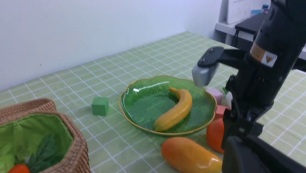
Query: What depth would a depth sensor at the camera report for the point at column 77, row 44? Report lengths in cm. Return JSON.
Result: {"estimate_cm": 81.2}
Query: In this photo, does the green plate at column 146, row 105 lie less than 41 cm from the point the shot was taken from? Return JSON.
Result: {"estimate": false}
Query: Camera distance of the banana at column 175, row 113? Report lengths in cm. Return JSON.
Result: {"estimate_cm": 57.2}
Query: Report the depth value at the point at column 146, row 100. Report lengths in cm. Return JSON.
Result: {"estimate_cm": 67.3}
Query: Distance, the point at column 80, row 19 to the point at column 35, row 96? Report lengths in cm. Return JSON.
Result: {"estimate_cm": 28.2}
Query: Is the point at column 80, row 19 less than 170 cm out from the lens? Return JSON.
Result: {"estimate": true}
